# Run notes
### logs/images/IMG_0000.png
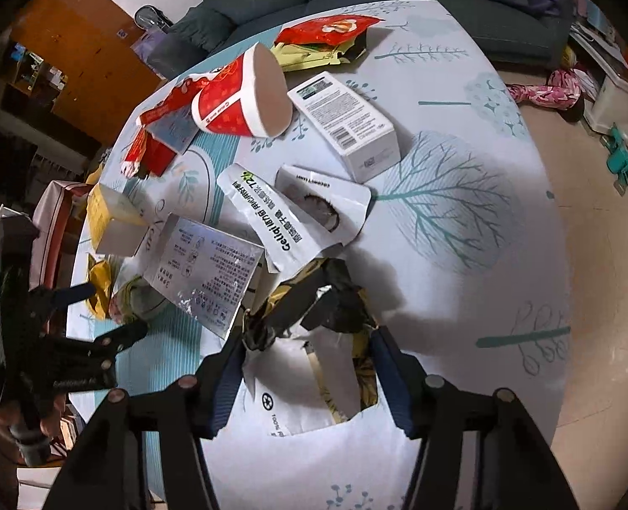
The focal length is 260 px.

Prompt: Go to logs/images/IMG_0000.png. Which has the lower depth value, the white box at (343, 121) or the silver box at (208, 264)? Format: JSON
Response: {"value": "white box"}

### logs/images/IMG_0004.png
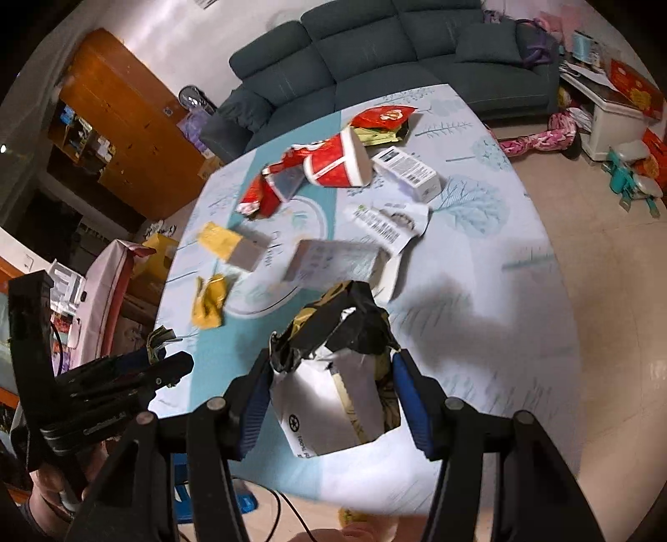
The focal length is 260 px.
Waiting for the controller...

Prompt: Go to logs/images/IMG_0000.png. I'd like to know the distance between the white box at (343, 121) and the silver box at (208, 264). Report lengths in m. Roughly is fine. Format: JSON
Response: {"value_m": 0.12}

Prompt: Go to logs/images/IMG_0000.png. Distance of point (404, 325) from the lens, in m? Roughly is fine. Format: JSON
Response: {"value_m": 0.13}

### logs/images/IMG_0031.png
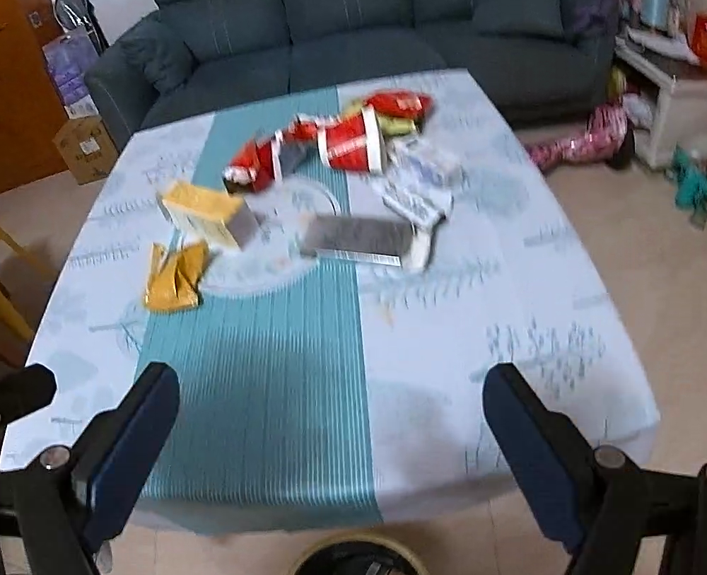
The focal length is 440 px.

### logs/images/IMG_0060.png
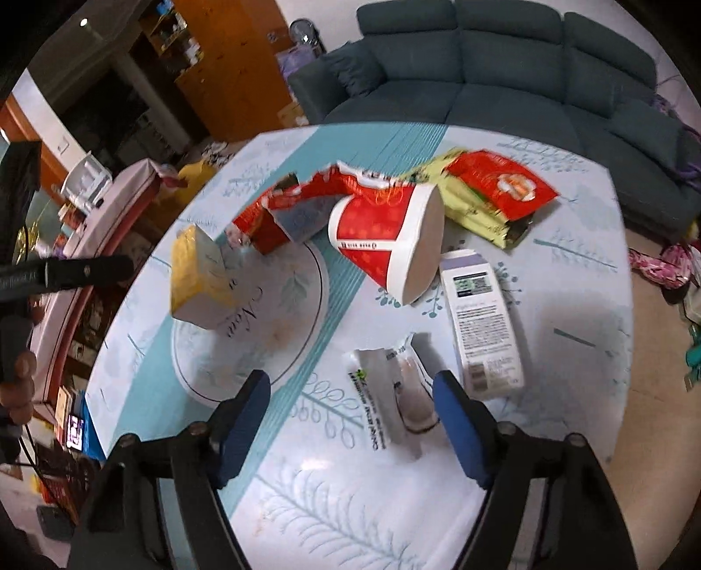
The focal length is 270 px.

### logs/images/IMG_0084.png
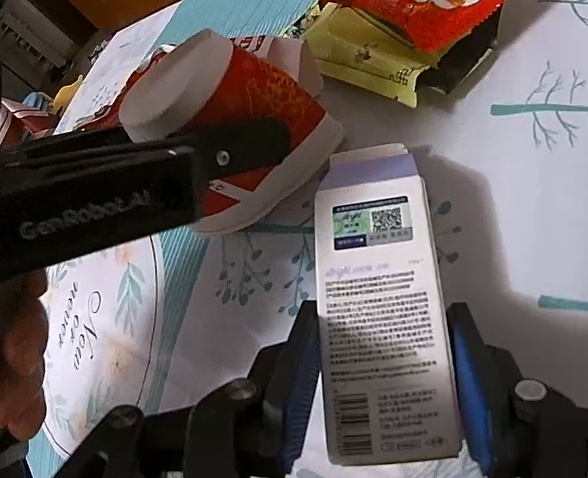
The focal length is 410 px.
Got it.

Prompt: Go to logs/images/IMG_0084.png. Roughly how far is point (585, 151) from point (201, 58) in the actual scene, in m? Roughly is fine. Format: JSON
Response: {"value_m": 0.15}

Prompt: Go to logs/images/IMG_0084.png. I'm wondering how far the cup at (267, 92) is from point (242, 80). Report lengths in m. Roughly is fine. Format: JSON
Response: {"value_m": 0.01}

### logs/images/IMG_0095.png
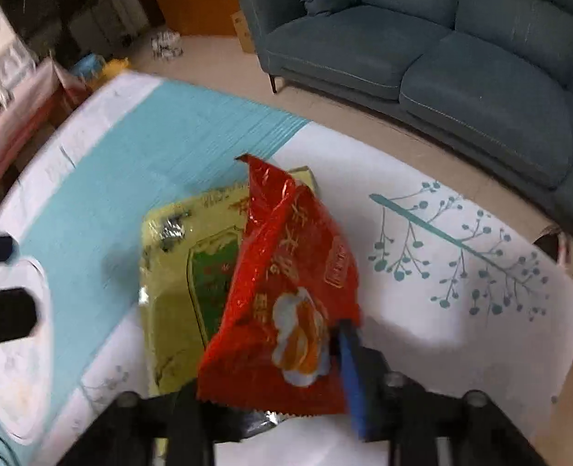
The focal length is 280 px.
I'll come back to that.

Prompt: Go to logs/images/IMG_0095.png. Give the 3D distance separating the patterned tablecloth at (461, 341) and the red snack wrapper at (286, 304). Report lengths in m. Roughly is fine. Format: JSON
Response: {"value_m": 0.11}

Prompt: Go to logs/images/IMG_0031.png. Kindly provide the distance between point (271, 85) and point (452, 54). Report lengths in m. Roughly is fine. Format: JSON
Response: {"value_m": 0.68}

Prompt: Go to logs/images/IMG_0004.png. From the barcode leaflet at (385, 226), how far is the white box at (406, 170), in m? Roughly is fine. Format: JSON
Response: {"value_m": 0.08}

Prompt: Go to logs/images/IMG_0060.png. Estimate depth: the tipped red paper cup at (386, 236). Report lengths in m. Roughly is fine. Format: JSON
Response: {"value_m": 0.18}

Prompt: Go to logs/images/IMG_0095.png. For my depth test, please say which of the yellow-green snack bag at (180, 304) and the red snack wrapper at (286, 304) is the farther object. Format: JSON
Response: {"value": "yellow-green snack bag"}

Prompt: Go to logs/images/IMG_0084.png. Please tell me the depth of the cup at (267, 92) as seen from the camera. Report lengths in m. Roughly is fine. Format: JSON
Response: {"value_m": 0.14}

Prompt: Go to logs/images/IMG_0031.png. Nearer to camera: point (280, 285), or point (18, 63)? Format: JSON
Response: {"value": "point (280, 285)"}

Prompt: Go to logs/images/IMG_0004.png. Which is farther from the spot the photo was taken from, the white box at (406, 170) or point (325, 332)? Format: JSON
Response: {"value": "white box at (406, 170)"}

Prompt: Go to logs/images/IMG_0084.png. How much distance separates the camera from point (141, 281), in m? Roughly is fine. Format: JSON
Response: {"value_m": 0.24}

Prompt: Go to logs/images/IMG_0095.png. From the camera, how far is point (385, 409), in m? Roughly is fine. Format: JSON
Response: {"value_m": 0.06}

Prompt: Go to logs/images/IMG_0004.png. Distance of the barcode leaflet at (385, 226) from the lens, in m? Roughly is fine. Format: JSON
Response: {"value_m": 0.27}

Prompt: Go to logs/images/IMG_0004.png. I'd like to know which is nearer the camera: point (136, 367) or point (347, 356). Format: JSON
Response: {"value": "point (347, 356)"}

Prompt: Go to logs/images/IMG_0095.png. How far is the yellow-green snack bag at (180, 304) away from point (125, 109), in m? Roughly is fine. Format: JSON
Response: {"value_m": 0.31}

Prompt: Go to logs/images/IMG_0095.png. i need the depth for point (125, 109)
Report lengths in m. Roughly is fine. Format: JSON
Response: {"value_m": 0.30}

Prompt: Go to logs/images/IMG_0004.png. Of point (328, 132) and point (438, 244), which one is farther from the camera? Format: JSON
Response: {"value": "point (328, 132)"}

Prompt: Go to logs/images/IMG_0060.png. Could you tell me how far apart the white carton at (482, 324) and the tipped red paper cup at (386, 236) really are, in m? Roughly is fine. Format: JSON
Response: {"value_m": 0.09}

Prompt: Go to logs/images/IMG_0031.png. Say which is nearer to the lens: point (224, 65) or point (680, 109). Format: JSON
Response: {"value": "point (680, 109)"}

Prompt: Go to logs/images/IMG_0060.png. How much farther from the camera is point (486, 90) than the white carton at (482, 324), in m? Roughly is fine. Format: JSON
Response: {"value_m": 0.76}

